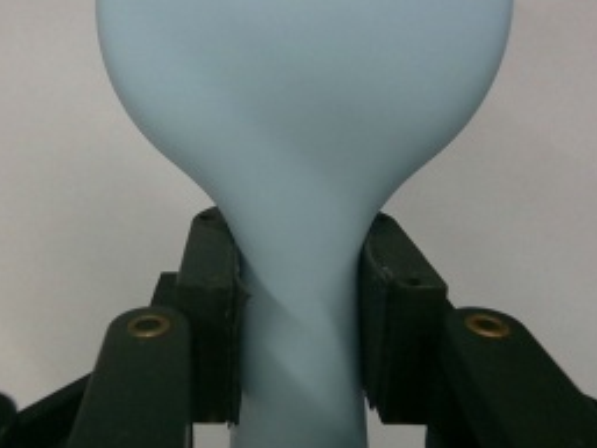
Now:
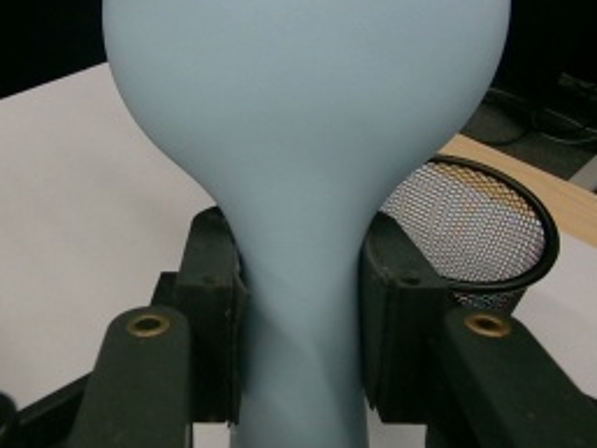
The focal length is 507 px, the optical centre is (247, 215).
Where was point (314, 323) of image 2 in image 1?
moved
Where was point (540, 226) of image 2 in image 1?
out of view
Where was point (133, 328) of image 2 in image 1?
on the gripper
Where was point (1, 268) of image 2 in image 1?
out of view
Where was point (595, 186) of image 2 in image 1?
out of view
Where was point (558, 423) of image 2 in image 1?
on the gripper
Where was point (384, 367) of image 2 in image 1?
on the gripper
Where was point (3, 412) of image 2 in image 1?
on the gripper
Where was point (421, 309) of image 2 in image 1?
on the gripper
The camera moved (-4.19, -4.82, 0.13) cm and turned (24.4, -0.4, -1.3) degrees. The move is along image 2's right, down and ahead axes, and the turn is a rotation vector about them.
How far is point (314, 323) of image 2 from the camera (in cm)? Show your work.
In image 1: it moved, so can't triangulate
Estimated depth ≈ 8.0 cm
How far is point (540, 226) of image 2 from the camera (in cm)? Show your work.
In image 1: out of view, so can't triangulate
Estimated depth ≈ 22.8 cm
